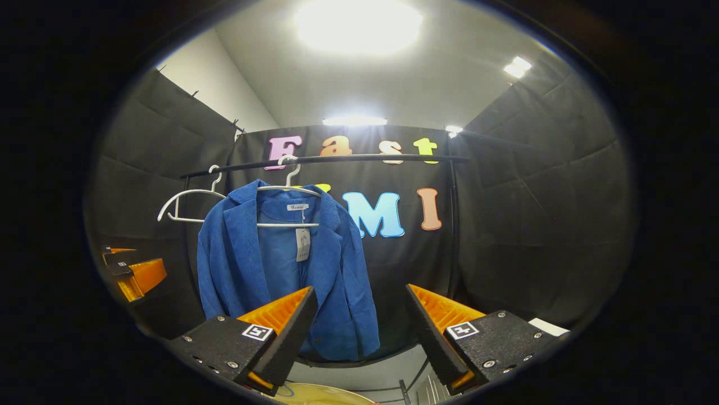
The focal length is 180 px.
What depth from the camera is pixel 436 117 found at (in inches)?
106.79

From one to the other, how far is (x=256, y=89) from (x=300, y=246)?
2.81 metres

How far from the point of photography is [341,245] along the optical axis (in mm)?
469

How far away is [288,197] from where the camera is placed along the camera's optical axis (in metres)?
0.43

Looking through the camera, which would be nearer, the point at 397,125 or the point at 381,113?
the point at 397,125

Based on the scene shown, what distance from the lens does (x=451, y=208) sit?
1001 millimetres

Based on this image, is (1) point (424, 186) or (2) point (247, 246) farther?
(1) point (424, 186)

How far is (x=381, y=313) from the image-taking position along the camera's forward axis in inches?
33.25

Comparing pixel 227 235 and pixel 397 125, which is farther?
pixel 397 125

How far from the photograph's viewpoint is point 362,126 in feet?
4.22

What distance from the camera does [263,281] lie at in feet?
0.92

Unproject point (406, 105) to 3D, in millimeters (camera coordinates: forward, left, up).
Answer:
(2447, -743, 1868)

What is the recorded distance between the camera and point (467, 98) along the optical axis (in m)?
2.00

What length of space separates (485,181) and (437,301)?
36.26 inches

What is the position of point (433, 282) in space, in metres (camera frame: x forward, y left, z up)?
(0.909, -0.427, -0.498)

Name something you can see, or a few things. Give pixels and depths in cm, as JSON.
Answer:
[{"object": "blue jacket", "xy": [281, 270], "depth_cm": 36.8}, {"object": "black garment rail", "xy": [332, 158], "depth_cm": 40.8}]

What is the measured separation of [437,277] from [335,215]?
0.82 m

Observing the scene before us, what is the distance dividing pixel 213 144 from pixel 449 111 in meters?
3.35
